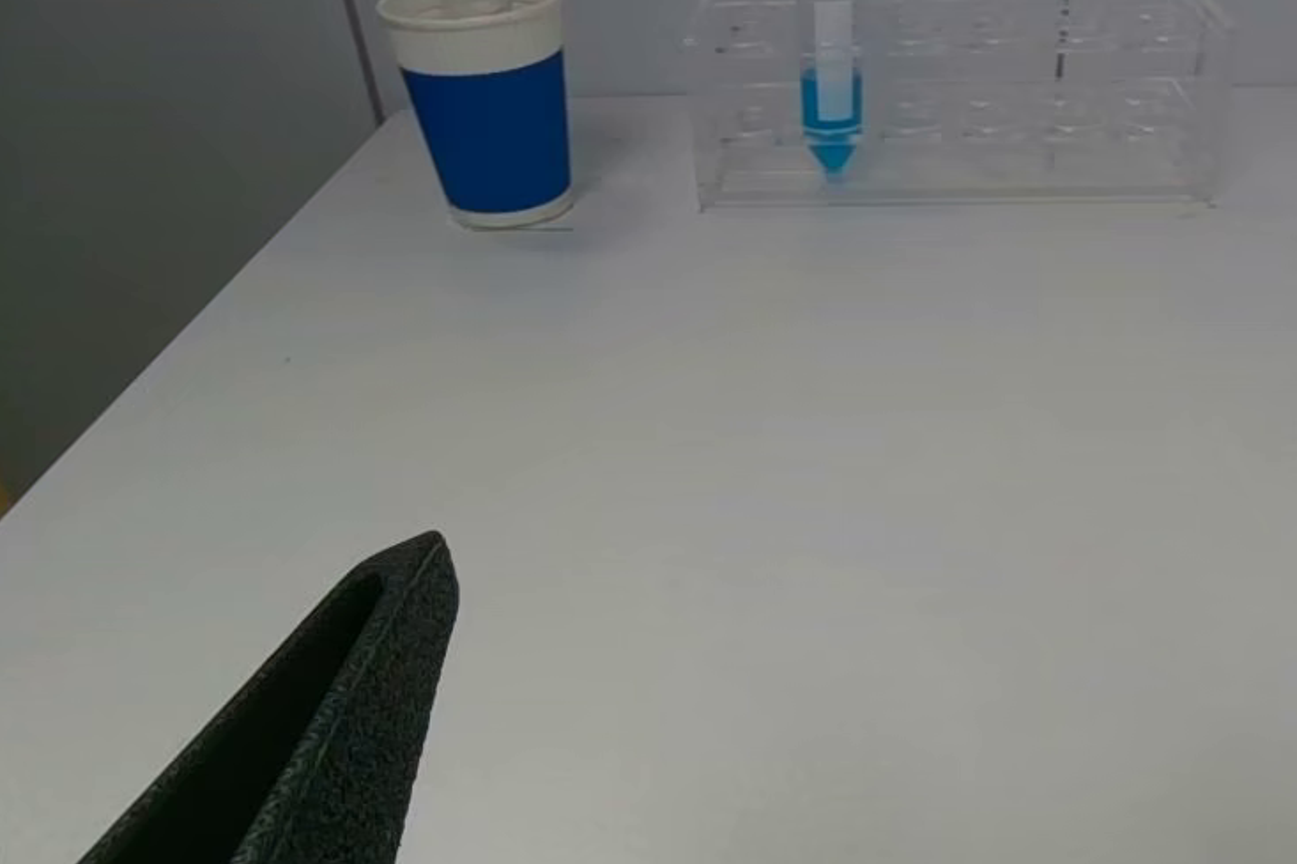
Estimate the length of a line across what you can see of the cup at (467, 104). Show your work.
Real size ~ 6.7 cm
Opposite edges: (414, 109), (567, 97)
Size in the image = sqrt((567 - 414)**2 + (109 - 97)**2) = 153 px
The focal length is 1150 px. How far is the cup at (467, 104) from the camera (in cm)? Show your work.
Depth = focal length * real size / size in the image = 1150 * 6.7 / 153 = 50.4 cm
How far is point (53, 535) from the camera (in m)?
0.362
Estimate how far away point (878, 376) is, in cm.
41.9
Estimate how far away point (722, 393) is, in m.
0.414
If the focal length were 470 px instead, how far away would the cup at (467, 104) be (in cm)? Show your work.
Depth = focal length * real size / size in the image = 470 * 6.7 / 153 = 20.6 cm
